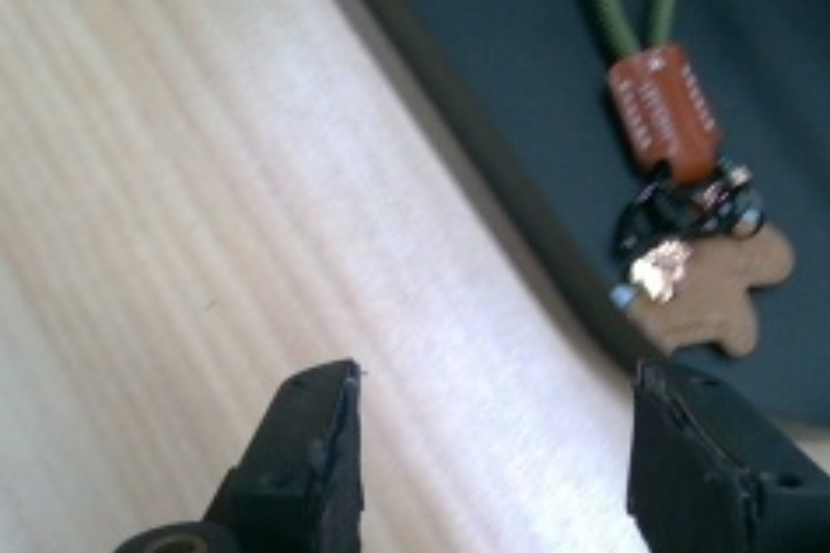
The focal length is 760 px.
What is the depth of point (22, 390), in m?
0.205
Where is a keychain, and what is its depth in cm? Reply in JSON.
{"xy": [698, 250], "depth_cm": 22.0}
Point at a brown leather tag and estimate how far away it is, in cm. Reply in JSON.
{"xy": [674, 131], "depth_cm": 21.8}
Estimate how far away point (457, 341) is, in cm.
21.4
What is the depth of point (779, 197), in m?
0.228
